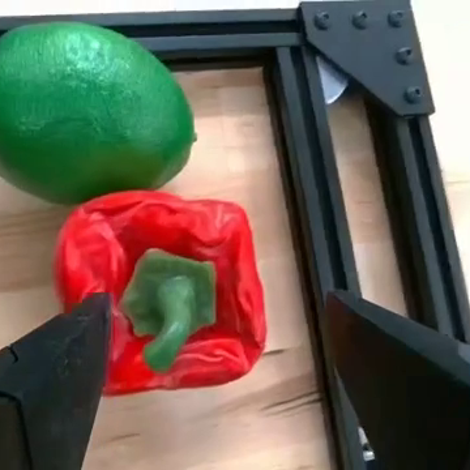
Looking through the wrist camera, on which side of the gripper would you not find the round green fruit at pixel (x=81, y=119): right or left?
right
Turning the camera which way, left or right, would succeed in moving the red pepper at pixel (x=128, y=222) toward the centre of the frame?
left
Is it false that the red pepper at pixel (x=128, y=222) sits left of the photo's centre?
no
